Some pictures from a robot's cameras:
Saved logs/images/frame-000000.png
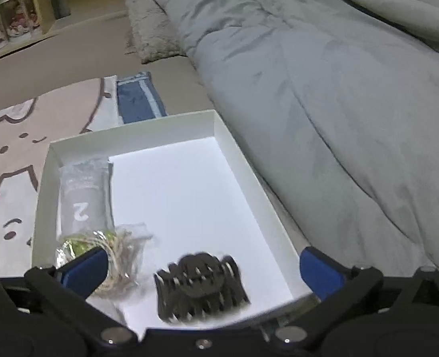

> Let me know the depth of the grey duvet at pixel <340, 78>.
335 mm
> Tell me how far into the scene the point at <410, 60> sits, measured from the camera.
332 mm
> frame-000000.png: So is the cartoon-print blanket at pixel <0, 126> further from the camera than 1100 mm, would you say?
no
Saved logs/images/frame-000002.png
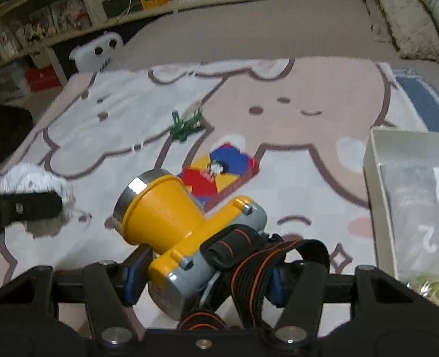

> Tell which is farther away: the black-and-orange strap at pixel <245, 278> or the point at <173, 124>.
the point at <173, 124>
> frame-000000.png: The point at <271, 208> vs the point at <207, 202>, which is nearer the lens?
the point at <271, 208>
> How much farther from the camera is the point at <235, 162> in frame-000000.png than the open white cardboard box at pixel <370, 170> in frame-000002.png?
111 mm
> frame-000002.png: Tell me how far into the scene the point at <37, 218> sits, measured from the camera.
143 mm
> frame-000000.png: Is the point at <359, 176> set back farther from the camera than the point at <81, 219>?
no
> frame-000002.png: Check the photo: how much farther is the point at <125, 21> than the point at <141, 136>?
580 mm
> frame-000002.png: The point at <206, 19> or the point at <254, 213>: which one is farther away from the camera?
the point at <206, 19>
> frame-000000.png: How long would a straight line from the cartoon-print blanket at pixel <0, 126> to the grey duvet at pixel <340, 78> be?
682 mm
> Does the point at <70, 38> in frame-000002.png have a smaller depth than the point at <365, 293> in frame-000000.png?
no
